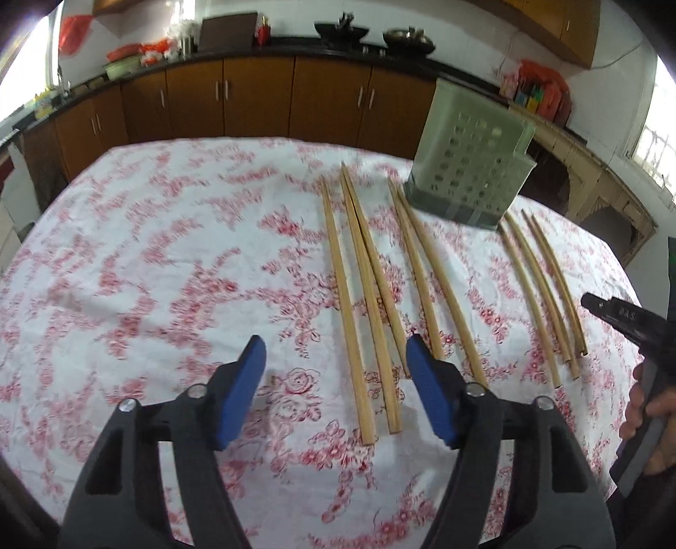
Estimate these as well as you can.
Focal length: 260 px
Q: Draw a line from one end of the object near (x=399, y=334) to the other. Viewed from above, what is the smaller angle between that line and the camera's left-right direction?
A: 68 deg.
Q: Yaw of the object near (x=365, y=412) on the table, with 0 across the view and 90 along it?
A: 79 deg.
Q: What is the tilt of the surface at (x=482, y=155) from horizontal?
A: 87 deg.
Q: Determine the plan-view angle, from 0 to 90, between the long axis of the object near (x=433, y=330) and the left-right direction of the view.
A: 78 deg.
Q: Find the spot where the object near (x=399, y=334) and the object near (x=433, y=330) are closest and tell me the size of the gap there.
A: 0.018 m.
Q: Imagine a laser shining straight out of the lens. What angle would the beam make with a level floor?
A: 49 deg.
